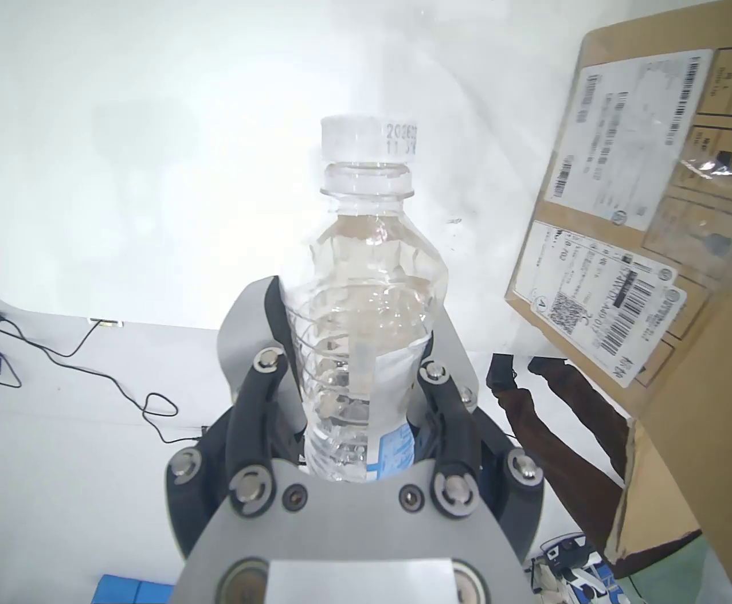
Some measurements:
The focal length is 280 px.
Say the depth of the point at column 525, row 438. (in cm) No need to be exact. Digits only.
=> 105
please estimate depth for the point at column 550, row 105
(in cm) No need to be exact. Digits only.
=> 22
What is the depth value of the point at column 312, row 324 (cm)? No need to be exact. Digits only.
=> 10
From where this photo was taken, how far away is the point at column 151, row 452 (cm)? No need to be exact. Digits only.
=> 117
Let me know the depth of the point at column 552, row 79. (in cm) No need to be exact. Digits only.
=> 21
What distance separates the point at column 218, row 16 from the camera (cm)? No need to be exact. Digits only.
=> 17
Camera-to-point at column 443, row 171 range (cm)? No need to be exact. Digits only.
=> 23
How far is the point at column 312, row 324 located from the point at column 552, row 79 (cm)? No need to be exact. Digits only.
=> 27
